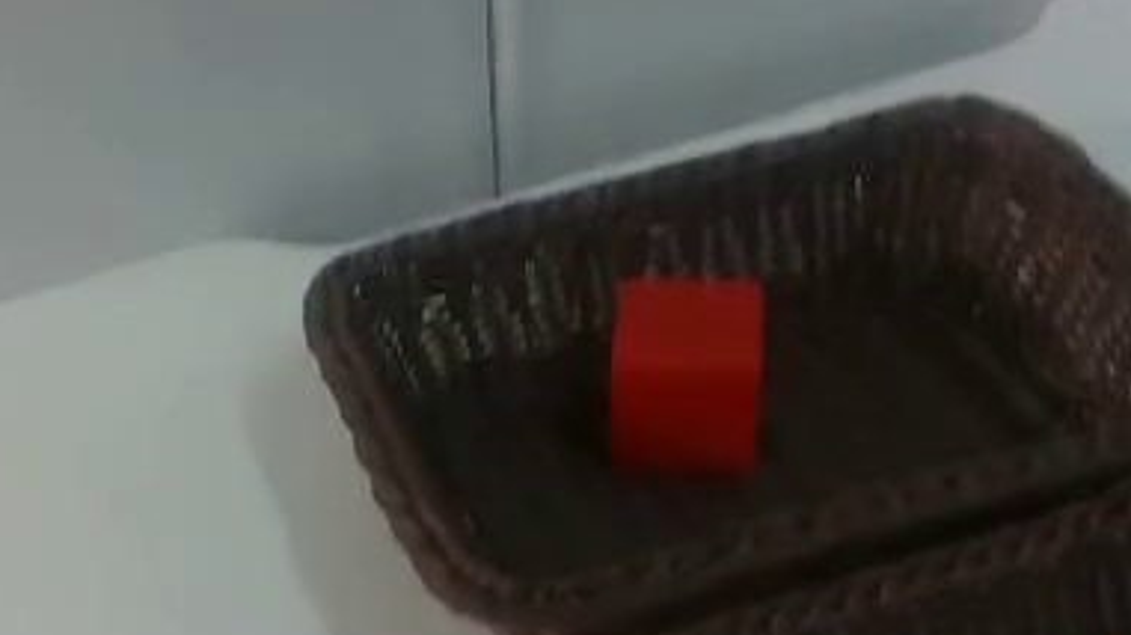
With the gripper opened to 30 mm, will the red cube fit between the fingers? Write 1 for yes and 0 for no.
0
